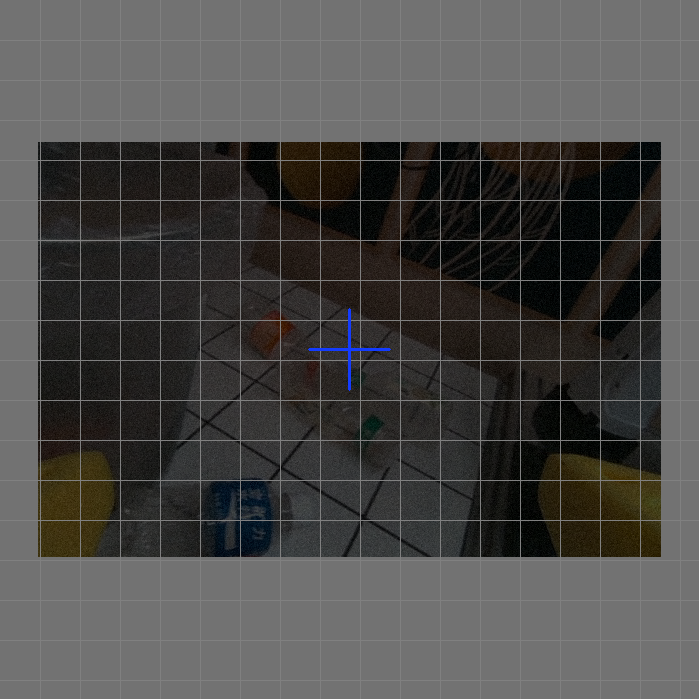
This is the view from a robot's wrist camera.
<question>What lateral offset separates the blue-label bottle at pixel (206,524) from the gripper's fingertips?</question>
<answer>9.1 cm to the left</answer>
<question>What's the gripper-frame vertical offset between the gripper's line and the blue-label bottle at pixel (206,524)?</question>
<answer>22.7 cm down</answer>
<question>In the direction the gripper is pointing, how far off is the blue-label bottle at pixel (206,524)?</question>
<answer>16.3 cm</answer>
